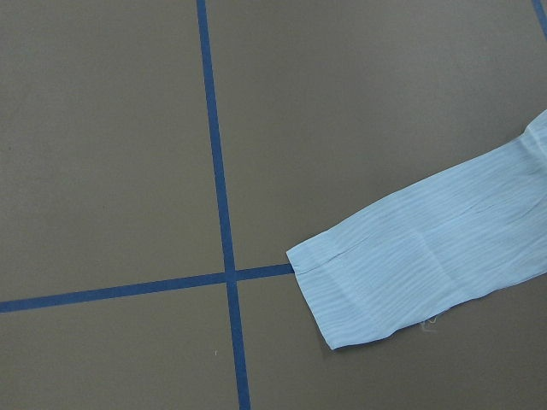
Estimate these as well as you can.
**Question:** Compute the depth of the point at (100, 342) in camera coordinates.
A: 204 millimeters
B: 116 millimeters
C: 638 millimeters
D: 361 millimeters
**Answer:** D

**Question:** Compute the depth of the point at (68, 166) in camera coordinates.
A: 880 millimeters
B: 1928 millimeters
C: 402 millimeters
**Answer:** C

**Question:** Compute the depth of the point at (235, 254) in camera coordinates.
A: 754 millimeters
B: 386 millimeters
**Answer:** B

